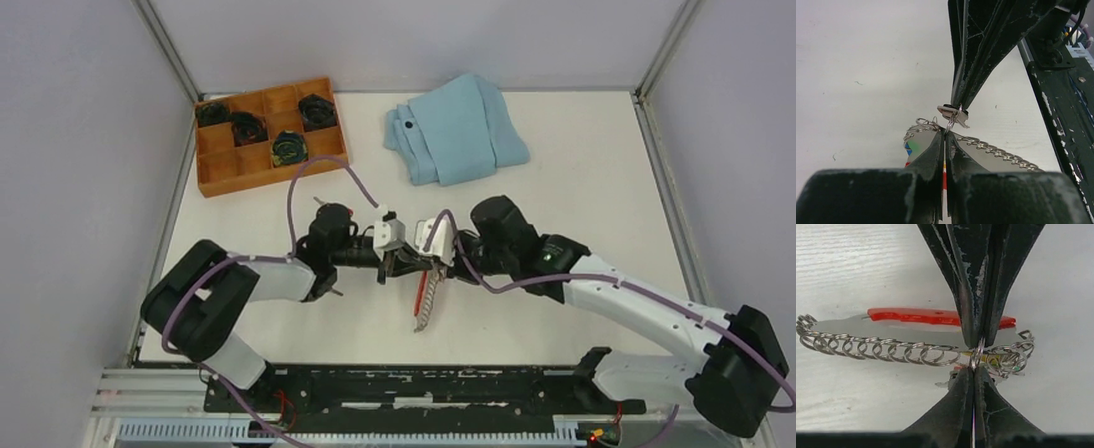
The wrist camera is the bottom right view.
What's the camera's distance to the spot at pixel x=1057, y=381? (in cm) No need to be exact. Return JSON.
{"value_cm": 29}
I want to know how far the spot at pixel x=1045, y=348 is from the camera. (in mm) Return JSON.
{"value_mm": 289}
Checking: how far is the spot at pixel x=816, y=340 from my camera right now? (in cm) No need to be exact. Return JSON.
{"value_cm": 26}
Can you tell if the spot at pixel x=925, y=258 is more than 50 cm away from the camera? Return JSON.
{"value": false}
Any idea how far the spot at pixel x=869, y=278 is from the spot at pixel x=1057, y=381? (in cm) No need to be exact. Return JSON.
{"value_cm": 19}
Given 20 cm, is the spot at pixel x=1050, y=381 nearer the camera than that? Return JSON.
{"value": false}
